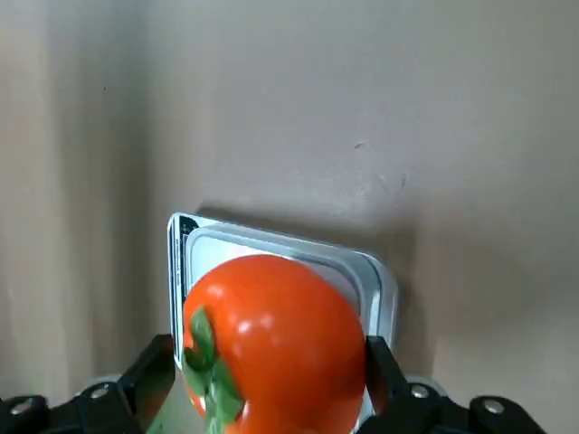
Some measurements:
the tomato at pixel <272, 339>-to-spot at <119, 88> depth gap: 0.235 m.
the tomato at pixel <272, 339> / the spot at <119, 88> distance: 0.338 m.
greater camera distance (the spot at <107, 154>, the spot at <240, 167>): The spot at <107, 154>.
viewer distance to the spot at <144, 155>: 0.341 m.
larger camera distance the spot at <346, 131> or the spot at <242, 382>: The spot at <346, 131>.
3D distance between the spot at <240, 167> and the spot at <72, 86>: 0.311 m.
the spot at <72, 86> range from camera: 0.427 m.
